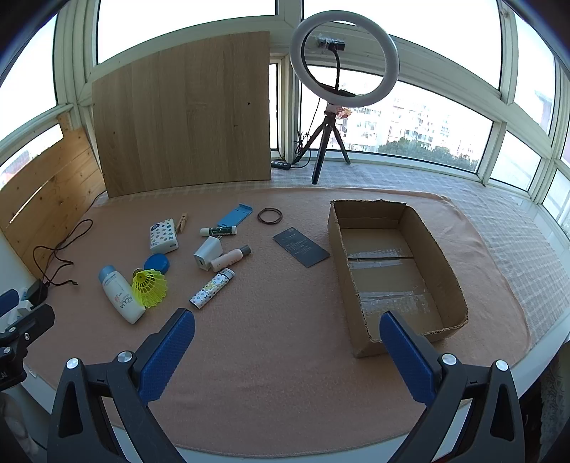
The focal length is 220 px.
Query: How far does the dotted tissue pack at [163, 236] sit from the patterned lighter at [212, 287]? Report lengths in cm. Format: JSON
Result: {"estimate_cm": 15.7}
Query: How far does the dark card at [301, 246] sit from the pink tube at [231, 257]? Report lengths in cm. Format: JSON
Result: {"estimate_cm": 12.6}
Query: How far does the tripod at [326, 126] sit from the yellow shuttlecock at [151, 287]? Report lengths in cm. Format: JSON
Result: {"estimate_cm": 54.3}
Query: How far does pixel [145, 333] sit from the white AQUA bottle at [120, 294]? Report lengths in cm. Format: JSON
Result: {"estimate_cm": 8.2}
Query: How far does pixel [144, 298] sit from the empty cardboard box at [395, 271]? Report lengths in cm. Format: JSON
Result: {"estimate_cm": 42.2}
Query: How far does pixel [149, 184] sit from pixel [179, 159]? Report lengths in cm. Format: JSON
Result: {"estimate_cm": 13.2}
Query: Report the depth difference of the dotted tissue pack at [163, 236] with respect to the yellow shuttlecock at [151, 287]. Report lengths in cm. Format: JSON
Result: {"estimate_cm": 7.4}
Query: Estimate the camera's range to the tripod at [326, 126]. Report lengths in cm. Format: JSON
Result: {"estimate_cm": 51.4}
